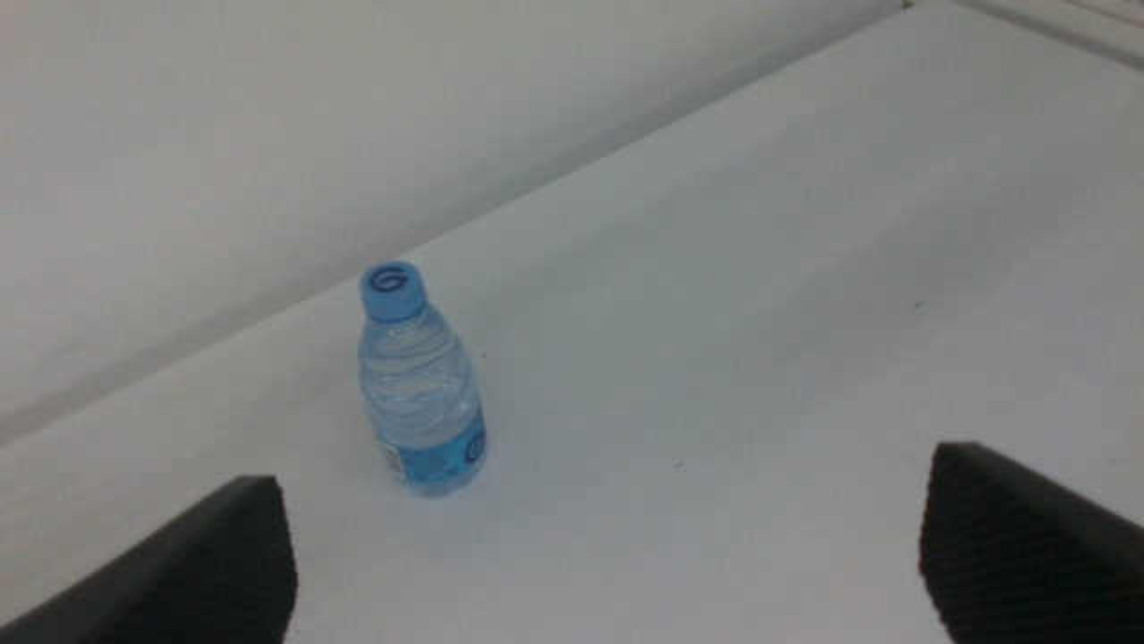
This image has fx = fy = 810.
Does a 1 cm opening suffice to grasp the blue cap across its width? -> No.
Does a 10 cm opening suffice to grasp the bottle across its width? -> Yes.
